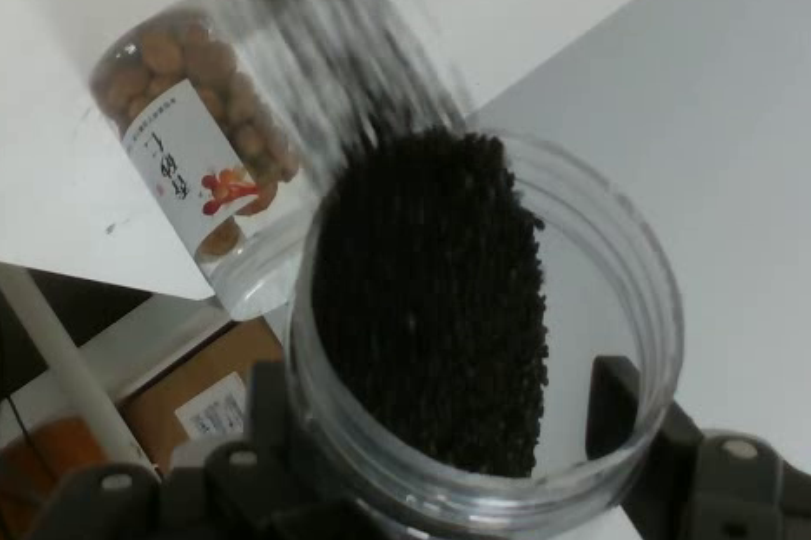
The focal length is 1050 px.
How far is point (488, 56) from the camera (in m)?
0.735
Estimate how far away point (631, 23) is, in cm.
90.1
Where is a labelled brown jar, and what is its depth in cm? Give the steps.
Location: (217, 162)
Edge pixels: (155, 198), (279, 123)
Size in pixels = √((279 - 155)² + (198 - 123)²) = 145 px
Physical size ≈ 6.0 cm
Distance = focal length × physical size / size in pixels = 1050 × 6.0 / 145 = 43.4 cm
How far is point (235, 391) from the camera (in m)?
1.356
